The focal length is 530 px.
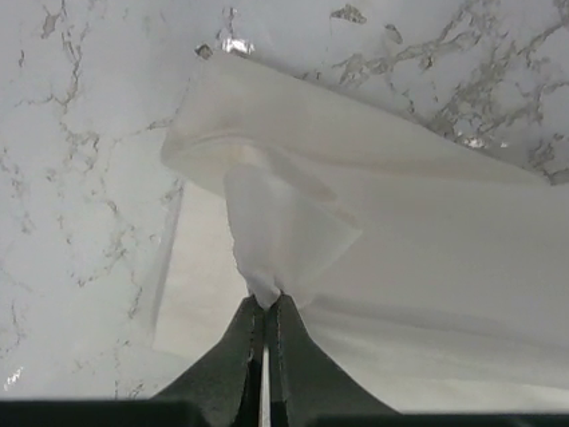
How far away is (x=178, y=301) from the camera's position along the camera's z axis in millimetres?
274

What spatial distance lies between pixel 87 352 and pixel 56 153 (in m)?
0.114

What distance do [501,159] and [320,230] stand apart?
3.45 inches

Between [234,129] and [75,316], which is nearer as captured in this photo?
[234,129]

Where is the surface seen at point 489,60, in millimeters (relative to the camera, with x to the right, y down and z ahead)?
(85, -63, 224)

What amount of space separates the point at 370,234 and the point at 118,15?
0.483 feet

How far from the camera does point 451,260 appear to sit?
241mm

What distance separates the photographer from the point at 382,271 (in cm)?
24.2

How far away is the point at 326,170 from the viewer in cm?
23.6

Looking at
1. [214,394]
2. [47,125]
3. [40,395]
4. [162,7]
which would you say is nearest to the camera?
[214,394]

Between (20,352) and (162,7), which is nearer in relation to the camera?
(162,7)

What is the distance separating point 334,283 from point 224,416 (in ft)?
0.582

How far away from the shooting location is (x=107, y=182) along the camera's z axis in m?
0.256

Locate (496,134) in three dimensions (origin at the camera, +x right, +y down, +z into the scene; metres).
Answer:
(0.092, -0.034, 0.233)

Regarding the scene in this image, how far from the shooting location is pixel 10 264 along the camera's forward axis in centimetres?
27.6

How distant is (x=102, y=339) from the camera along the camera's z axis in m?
0.286

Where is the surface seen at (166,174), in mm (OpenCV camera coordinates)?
(-57, -18, 252)

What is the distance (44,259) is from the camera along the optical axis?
27.3cm

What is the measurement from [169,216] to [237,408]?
19.5cm

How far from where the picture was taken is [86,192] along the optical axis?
0.259 m

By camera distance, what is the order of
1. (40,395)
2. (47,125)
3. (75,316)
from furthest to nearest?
(40,395)
(75,316)
(47,125)

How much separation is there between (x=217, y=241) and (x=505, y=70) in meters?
0.150
